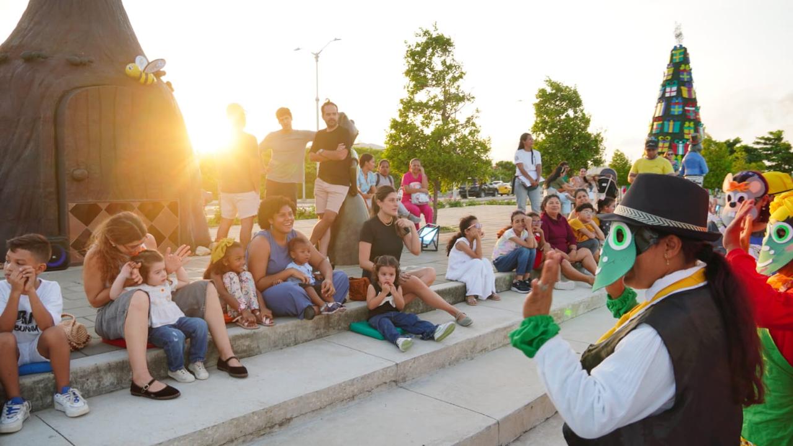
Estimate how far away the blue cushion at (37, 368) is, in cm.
334.0
